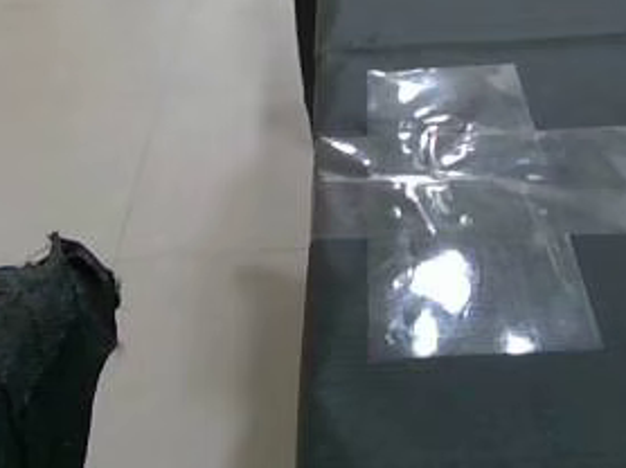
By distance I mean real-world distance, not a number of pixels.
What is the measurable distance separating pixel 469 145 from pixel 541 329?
0.087 m

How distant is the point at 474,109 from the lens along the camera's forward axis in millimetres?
333

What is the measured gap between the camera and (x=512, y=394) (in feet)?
0.771

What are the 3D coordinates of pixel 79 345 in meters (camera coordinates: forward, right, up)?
(0.095, -0.024, -0.011)

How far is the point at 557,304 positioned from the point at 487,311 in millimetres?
20

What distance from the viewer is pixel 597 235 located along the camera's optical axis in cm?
27.8

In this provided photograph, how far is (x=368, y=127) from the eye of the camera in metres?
0.333

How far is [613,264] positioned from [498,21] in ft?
0.512

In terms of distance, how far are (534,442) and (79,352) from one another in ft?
0.505

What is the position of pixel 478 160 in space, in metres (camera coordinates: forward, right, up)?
(0.310, 0.056, 0.025)

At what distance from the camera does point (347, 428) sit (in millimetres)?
228

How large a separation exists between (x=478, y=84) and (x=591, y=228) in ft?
0.294

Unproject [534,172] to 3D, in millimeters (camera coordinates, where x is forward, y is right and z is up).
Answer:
(302, 73, 21)

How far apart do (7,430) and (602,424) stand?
7.05 inches

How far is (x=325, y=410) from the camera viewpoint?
23.4 centimetres

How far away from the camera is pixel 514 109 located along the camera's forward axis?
33.1 cm

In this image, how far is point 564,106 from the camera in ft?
1.080

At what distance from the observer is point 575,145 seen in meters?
0.312
